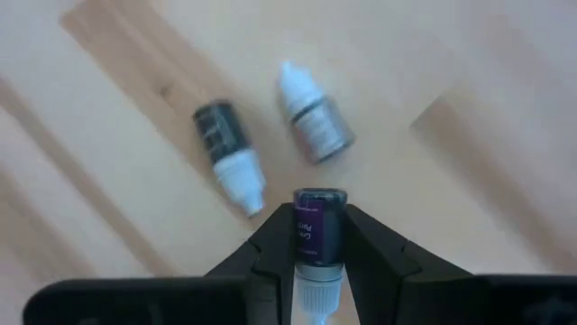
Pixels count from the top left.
The distance from the camera to point column 228, row 76 comes out to 5.5 inches.
The distance from the camera to the small dark bottle at column 317, row 227 comes out to 3.5 inches.
The distance from the camera to point column 239, row 166 comes out to 4.7 inches.
The distance from the camera to point column 160, row 88 comes out to 5.4 inches.
The distance from the camera to point column 388, row 296 comes out to 2.6 inches.
